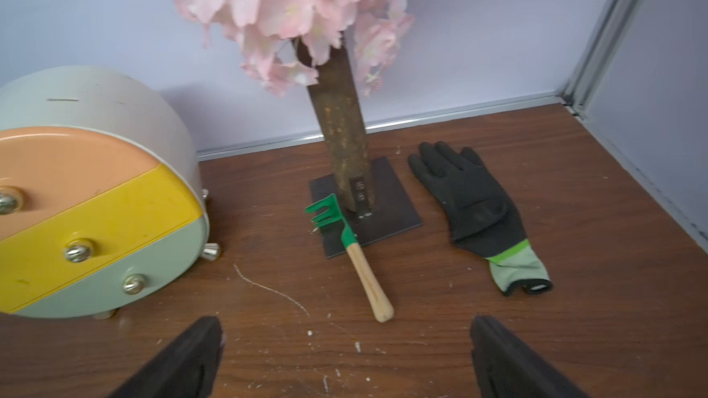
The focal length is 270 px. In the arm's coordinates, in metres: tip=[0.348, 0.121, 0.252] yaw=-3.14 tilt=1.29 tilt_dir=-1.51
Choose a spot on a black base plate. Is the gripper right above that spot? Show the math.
Black base plate: at (392, 218)
Spot straight below the gripper: below the picture
Offset right in the picture ≈ 0.042 m
Offset up in the picture ≈ 0.221 m
Picture right, in the arm's axes = (cos(yaw), sin(yaw)) = (cos(-3.14), sin(-3.14)) = (-1.000, -0.002)
Picture up, in the arm's axes = (-sin(yaw), cos(yaw)) = (0.002, -1.000)
Move = offset right × picture right + offset up × picture up = 0.042 × (-1.000, -0.002) + 0.221 × (0.002, -1.000) = (-0.042, -0.221) m
New position = tip + move = (0.348, 0.121) + (-0.042, -0.221) = (0.306, -0.100) m
Distance to move = √((-0.042)² + (-0.221)²) = 0.225 m
Lined up (within 0.02 m)? 0.225 ≥ 0.02, so no
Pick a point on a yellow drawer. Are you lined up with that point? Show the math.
Yellow drawer: at (154, 206)
Spot straight below the gripper: below the picture
Offset right in the picture ≈ -0.218 m
Offset up in the picture ≈ 0.161 m
Picture right, in the arm's axes = (cos(yaw), sin(yaw)) = (cos(-3.14), sin(-3.14)) = (-1.000, -0.002)
Picture up, in the arm's axes = (-sin(yaw), cos(yaw)) = (0.002, -1.000)
Move = offset right × picture right + offset up × picture up = -0.218 × (-1.000, -0.002) + 0.161 × (0.002, -1.000) = (0.218, -0.161) m
New position = tip + move = (0.348, 0.121) + (0.218, -0.161) = (0.566, -0.040) m
Distance to move = √(0.218² + (-0.161)²) = 0.271 m
Lined up (within 0.02 m)? 0.271 ≥ 0.02, so no
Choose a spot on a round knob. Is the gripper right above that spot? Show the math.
Round knob: at (135, 282)
Spot straight below the gripper: below the picture
Offset right in the picture ≈ -0.285 m
Offset up in the picture ≈ 0.126 m
Picture right, in the arm's axes = (cos(yaw), sin(yaw)) = (cos(-3.14), sin(-3.14)) = (-1.000, -0.002)
Picture up, in the arm's axes = (-sin(yaw), cos(yaw)) = (0.002, -1.000)
Move = offset right × picture right + offset up × picture up = -0.285 × (-1.000, -0.002) + 0.126 × (0.002, -1.000) = (0.285, -0.125) m
New position = tip + move = (0.348, 0.121) + (0.285, -0.125) = (0.633, -0.004) m
Distance to move = √(0.285² + (-0.125)²) = 0.311 m
Lined up (within 0.02 m)? 0.311 ≥ 0.02, so no
